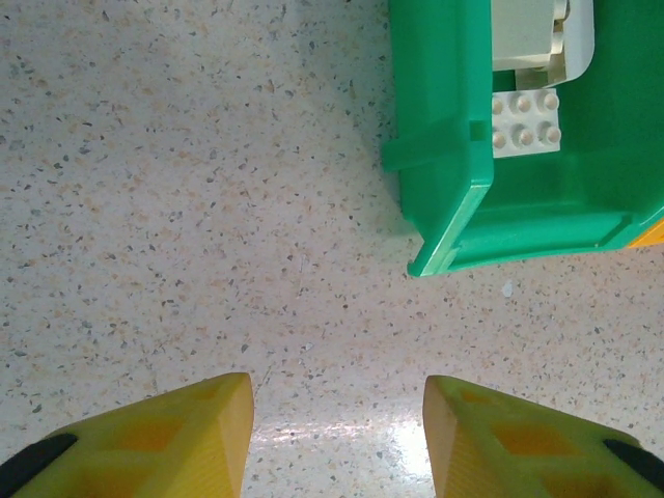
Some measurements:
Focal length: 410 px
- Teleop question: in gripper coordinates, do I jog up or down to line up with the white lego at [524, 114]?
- Up
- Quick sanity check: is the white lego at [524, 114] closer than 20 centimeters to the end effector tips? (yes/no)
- Yes
